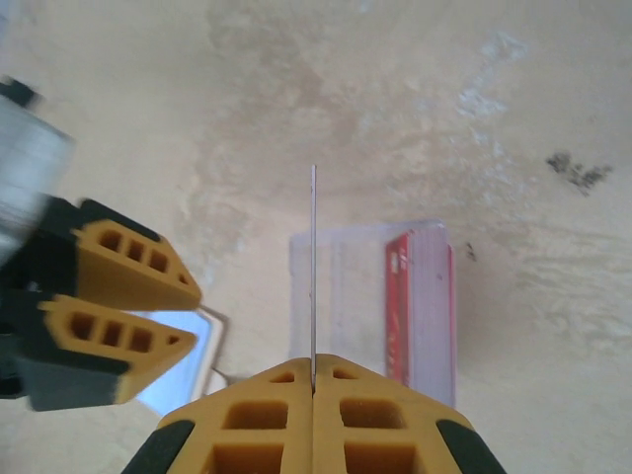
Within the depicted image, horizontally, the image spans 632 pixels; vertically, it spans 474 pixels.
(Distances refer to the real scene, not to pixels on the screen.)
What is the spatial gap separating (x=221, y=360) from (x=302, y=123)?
20.7 cm

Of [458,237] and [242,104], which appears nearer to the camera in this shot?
[458,237]

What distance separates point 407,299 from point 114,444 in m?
0.346

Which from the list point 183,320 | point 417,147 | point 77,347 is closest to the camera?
point 77,347

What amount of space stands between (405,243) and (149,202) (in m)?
0.295

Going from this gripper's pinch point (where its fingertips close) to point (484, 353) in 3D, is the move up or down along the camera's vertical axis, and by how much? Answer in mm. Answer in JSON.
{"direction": "down", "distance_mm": 37}

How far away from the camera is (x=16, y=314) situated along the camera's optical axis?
13.3 cm

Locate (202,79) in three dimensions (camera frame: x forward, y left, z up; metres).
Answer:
(0.379, 0.108, 0.152)

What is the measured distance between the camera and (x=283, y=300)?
0.993 feet

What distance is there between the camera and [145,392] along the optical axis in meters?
0.353

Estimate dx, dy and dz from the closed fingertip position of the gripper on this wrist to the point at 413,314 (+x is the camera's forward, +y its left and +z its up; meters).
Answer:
(0.084, -0.045, -0.003)

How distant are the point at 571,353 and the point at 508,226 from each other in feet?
0.254

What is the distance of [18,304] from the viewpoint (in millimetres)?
135

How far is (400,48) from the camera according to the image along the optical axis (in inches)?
11.19

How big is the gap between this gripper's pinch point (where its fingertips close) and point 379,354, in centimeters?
18.0

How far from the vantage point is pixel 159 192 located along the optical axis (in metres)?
0.387

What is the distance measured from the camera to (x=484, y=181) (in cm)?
24.5

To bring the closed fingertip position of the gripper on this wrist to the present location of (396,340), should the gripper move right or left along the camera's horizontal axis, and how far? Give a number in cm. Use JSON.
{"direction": "right", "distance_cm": 4.2}

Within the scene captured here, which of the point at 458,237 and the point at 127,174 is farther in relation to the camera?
the point at 127,174

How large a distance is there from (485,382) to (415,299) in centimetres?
9.6

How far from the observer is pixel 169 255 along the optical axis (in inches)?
7.51

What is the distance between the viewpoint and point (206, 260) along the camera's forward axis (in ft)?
1.135

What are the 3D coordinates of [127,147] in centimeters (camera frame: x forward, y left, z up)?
(42.1, 20.2, 9.5)

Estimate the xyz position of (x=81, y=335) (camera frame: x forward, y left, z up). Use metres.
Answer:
(0.148, 0.089, -0.039)

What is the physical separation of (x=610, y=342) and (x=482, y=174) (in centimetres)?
11.6

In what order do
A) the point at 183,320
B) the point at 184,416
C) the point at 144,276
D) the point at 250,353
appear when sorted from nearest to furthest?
the point at 184,416 → the point at 144,276 → the point at 250,353 → the point at 183,320
